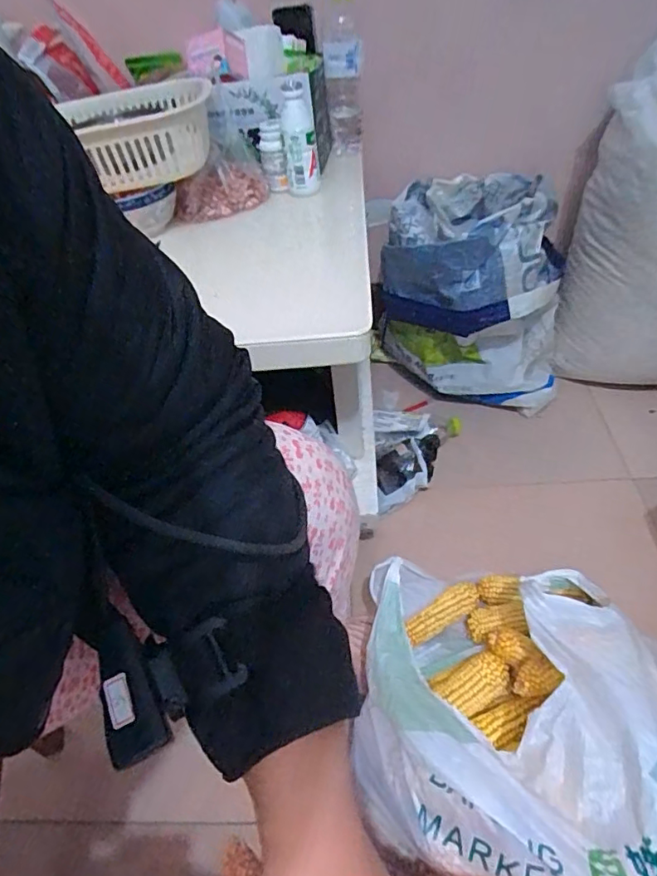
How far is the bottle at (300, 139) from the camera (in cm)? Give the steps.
Edges: (291, 82), (306, 196)
Real span ≈ 17.7 cm
Apparent span = √((306 − 291)² + (196 − 82)²) = 115 px
Focal length ≈ 540 px
Distance from the camera = focal length × real span / apparent span = 540 × 17.7 / 115 = 83.1 cm
